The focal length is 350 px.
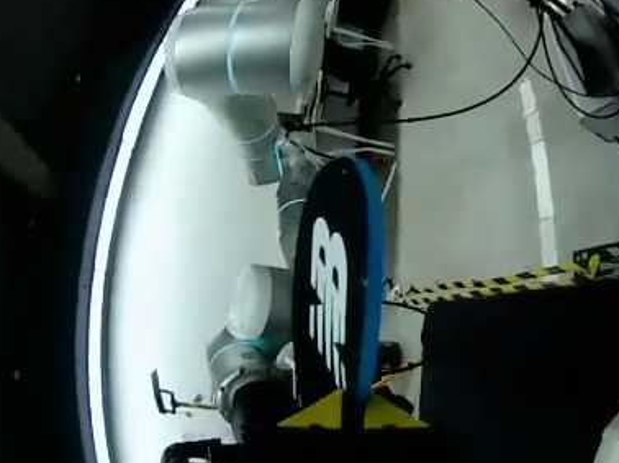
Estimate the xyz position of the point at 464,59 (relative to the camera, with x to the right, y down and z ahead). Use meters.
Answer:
(1.022, -1.230, 2.015)

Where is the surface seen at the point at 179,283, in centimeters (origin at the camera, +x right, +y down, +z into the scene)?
(-119.3, 44.8, 296.6)

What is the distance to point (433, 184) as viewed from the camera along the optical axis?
227.9 centimetres

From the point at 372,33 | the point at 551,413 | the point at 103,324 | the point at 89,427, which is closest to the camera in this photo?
the point at 551,413

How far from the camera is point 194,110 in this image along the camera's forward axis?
3.349m

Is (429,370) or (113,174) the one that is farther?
(113,174)

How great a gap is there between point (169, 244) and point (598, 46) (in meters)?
3.271

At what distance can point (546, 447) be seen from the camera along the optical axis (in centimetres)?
33.8

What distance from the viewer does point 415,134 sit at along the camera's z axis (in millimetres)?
2651

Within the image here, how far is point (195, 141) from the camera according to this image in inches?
129.15

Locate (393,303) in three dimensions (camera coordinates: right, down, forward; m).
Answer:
(0.641, 0.546, 2.537)

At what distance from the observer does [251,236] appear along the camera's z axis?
3.203 meters

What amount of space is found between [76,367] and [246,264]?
1.880m

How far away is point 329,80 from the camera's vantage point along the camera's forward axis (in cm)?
325.0

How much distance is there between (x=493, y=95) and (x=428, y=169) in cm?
86.2

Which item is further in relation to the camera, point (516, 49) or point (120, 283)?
point (120, 283)

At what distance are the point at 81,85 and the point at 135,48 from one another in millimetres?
697

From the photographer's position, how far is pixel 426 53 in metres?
2.588

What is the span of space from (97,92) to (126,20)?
1002 millimetres

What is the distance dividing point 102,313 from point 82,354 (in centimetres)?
47.2

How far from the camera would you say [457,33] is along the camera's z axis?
83.43 inches

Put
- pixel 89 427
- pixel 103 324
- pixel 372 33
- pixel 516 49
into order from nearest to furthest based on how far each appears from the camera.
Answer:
pixel 516 49 → pixel 89 427 → pixel 103 324 → pixel 372 33

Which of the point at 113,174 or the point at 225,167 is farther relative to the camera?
the point at 225,167
